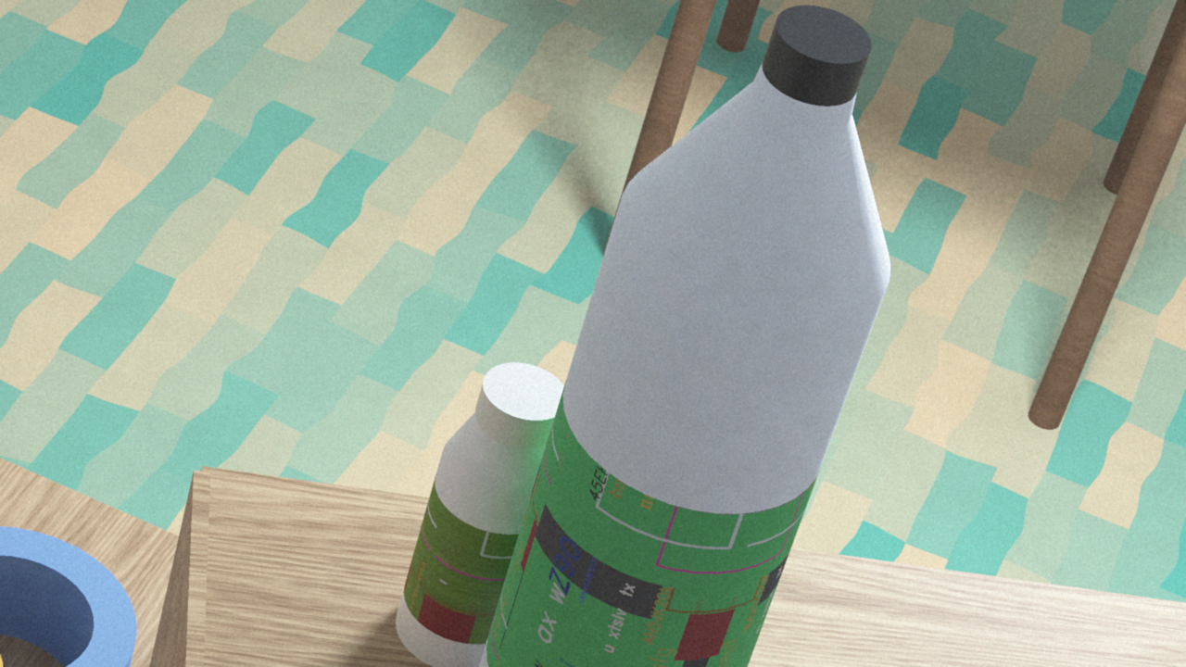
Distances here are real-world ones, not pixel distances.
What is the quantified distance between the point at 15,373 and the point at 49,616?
1154 millimetres

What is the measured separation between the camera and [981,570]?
2.816m

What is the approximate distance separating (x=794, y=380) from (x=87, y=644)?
55.5cm

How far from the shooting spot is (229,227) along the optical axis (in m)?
2.928

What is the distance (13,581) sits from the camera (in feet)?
5.201

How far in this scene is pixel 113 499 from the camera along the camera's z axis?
2641mm

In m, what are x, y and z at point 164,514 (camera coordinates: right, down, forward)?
(-0.316, 0.134, 2.642)

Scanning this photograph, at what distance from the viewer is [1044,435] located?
2.971 m

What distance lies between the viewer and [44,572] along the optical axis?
62.16 inches

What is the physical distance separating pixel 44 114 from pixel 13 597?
4.730 ft

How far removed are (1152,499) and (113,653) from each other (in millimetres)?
1545

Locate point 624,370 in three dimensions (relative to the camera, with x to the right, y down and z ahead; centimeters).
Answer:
(1.0, 1.1, 112.1)

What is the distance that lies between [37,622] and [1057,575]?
138.3 cm

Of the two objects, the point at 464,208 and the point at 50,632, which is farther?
the point at 464,208

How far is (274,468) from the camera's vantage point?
2711 mm

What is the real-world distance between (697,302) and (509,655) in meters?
0.178

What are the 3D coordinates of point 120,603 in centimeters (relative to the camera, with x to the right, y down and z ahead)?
(-20.7, 11.8, 156.9)

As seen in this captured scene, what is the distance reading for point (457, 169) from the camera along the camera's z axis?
306.5 cm

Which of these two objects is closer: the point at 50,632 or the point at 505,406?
the point at 505,406

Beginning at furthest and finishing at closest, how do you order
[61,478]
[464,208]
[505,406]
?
[464,208] → [61,478] → [505,406]

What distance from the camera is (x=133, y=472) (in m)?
2.669

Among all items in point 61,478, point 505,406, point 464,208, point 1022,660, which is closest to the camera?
point 505,406
